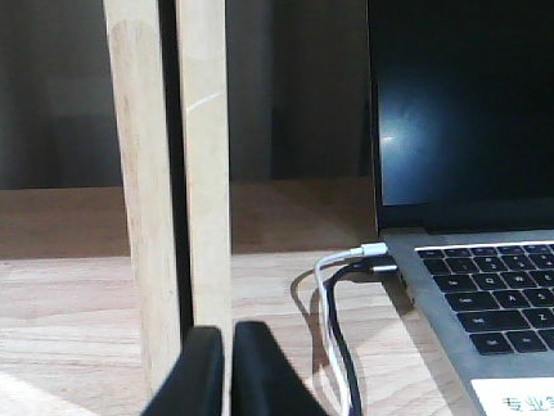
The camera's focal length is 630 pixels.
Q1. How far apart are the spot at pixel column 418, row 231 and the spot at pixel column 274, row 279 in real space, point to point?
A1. Approx. 11.4cm

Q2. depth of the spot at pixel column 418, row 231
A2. Approx. 47.4cm

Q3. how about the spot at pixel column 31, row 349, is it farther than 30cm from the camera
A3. Yes

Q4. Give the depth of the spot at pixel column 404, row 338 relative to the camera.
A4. Approx. 38.7cm

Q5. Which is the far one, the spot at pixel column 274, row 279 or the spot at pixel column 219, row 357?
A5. The spot at pixel column 274, row 279

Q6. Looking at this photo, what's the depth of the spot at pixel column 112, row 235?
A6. Approx. 49.0cm

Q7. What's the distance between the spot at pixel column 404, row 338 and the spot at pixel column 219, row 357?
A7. Approx. 30.1cm

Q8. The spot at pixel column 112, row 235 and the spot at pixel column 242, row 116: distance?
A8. Approx. 20.1cm

